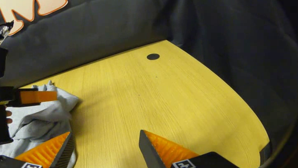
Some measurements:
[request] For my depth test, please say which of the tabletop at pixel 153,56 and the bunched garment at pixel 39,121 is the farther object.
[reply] The tabletop.
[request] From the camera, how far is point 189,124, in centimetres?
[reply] About 28.4 cm.
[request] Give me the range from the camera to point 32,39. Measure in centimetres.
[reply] About 41.9 cm.
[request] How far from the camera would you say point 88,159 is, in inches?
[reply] About 9.0 in.
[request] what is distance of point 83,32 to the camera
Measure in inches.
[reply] About 19.9 in.
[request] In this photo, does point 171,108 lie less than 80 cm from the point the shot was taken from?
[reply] Yes.
